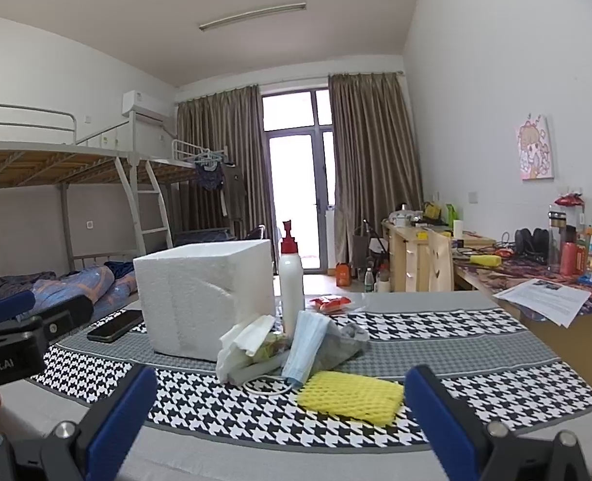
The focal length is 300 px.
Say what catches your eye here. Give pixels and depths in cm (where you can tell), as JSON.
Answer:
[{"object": "grey cloth", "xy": [345, 343], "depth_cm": 37.9}, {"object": "red packet", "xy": [331, 304], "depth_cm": 56.5}, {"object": "yellow foam net", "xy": [353, 394]}, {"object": "cluttered desk", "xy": [571, 285]}, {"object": "lotion pump bottle", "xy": [291, 285], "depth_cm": 42.0}, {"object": "blue face mask", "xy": [304, 345], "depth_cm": 33.4}]

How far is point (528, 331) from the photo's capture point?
15.30 inches

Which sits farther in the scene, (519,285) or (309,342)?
(519,285)

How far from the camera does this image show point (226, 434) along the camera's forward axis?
238mm

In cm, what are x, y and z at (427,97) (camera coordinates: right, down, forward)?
(139.0, -156.0, 268.2)

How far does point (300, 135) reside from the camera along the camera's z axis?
389.6 centimetres

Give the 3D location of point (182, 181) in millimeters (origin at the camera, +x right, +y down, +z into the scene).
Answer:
(-1520, -834, 3792)

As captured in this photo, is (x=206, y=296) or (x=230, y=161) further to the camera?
(x=230, y=161)

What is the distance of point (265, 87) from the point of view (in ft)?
12.381

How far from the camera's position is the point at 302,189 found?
3961 millimetres

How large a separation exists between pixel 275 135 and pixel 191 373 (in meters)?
3.937

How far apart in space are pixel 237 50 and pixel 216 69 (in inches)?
22.51

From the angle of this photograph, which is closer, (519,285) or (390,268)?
(519,285)

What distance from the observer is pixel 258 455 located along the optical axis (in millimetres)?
211

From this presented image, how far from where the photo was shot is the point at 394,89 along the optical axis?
11.191ft

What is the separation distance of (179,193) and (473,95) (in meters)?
3.840

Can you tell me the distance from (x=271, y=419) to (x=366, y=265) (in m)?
3.114

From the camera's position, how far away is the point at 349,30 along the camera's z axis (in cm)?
289.2
